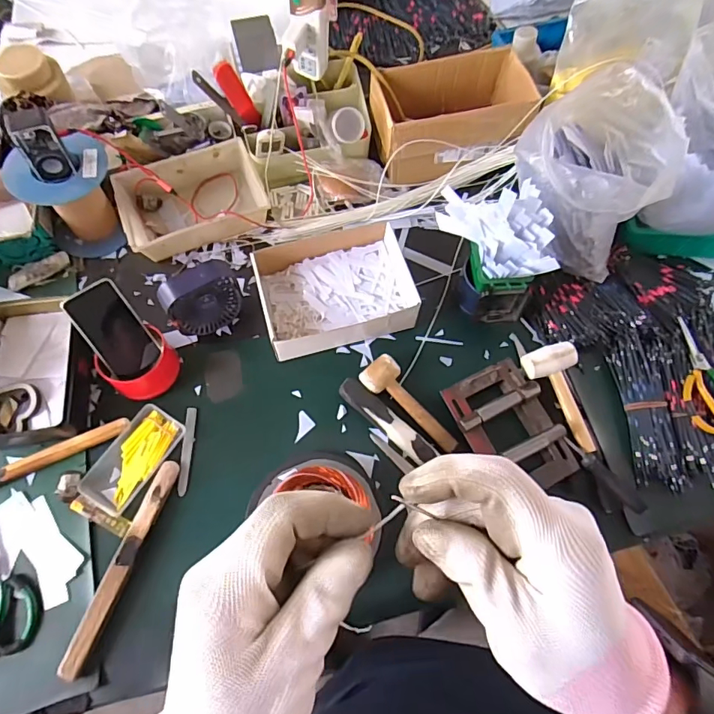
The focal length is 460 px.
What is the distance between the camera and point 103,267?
836 mm

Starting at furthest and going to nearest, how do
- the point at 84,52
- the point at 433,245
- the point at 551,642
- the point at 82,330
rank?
the point at 84,52, the point at 433,245, the point at 82,330, the point at 551,642

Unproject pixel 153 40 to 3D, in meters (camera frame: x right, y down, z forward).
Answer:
(-0.384, -0.595, 0.875)

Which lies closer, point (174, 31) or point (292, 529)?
point (292, 529)

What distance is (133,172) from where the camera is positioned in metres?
0.84

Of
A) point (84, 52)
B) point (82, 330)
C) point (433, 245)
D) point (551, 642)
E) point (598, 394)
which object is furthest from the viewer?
point (84, 52)

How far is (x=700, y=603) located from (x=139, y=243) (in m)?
1.64

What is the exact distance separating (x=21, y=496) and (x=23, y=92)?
70.0cm

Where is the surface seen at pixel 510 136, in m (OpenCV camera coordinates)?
(0.285, -0.409, 0.863)

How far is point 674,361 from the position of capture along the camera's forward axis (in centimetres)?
76.3

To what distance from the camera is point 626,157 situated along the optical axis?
724mm

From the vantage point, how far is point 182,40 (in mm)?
896

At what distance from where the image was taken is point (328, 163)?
879mm

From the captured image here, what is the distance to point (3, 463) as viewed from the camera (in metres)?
0.70

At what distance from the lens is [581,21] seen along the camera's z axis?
0.76 metres

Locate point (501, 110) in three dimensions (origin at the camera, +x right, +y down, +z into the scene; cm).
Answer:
(24.9, -42.4, 80.0)

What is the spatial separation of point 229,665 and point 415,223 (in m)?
0.82

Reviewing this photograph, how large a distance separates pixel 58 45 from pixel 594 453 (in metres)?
1.36

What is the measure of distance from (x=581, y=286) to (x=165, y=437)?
0.73m

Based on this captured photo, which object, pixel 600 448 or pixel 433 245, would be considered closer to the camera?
pixel 600 448

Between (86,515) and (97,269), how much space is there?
429mm

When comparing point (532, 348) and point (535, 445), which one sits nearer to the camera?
point (535, 445)

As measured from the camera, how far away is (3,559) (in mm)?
643
